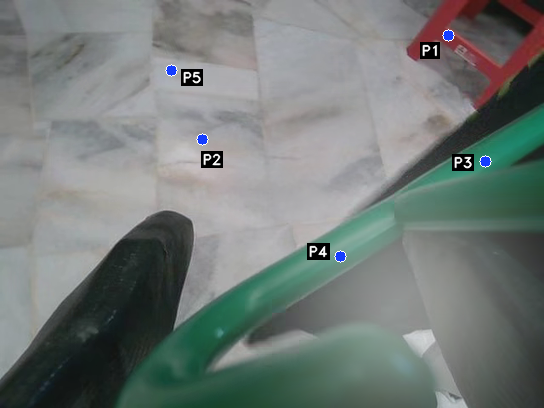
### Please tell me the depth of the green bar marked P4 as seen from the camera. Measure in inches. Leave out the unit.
3.0

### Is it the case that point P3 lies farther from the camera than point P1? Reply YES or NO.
NO

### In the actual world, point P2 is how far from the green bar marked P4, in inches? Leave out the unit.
32.6

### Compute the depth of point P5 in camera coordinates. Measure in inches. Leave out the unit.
36.3

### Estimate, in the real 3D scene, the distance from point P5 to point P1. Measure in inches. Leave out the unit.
30.7

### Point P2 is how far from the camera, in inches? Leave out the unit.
33.9

